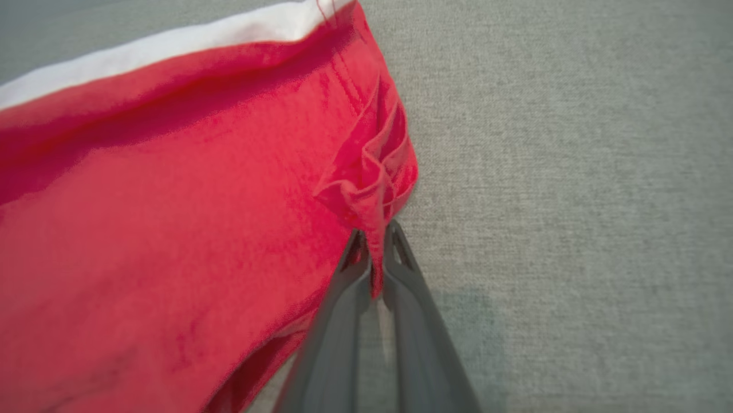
1. Say the depth of the red garment at (171,229). Answer in inches. Roughly is fine. Just the number.
5
2. Can you tell how far the spot at (653,318) is from the camera, in inches? Roughly is fine. Just the number.
3
3. Compute the norm of the vector from the red garment at (171,229) to the spot at (499,194). Answer in inches. Roughly is fine. Just the number.
5
